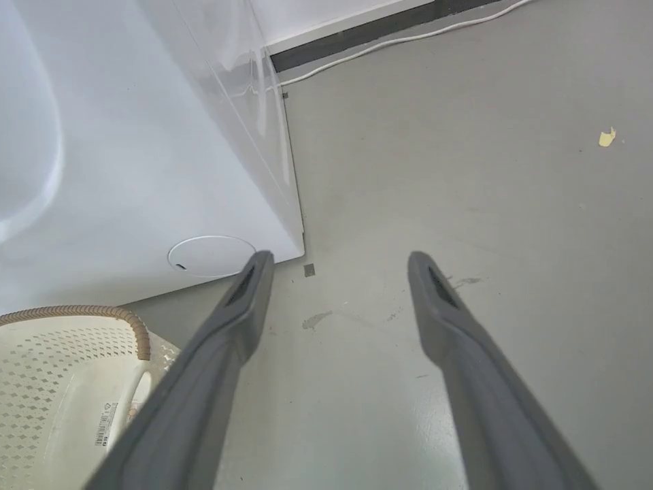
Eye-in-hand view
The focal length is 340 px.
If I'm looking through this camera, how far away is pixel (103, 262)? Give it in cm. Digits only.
42.1
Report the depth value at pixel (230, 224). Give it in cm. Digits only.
40.0
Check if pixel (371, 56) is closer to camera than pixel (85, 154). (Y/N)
N
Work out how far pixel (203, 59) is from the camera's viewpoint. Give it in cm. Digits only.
27.9
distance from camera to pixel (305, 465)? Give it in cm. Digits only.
39.4
